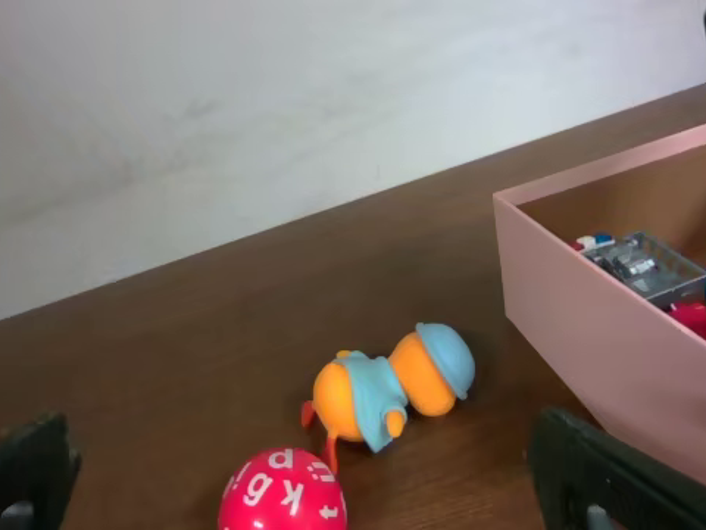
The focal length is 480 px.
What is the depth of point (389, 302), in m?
0.412
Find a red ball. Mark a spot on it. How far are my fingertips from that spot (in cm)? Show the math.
Where the fingertips would meet: pixel (302, 435), depth ≈ 9.5 cm
Red ball: pixel (283, 495), depth ≈ 21.2 cm
Ahead = object depth − fingertip depth = 21.2 − 9.5 = 11.7 cm
Right of the fingertips ≈ -1.0 cm
Down from the fingertips ≈ 6.8 cm
Total distance = √(ahead² + right² + down²) = √(11.7² + (-1.0)² + 6.8²) = 13.6 cm
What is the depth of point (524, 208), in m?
0.303
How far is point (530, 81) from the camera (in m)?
0.579
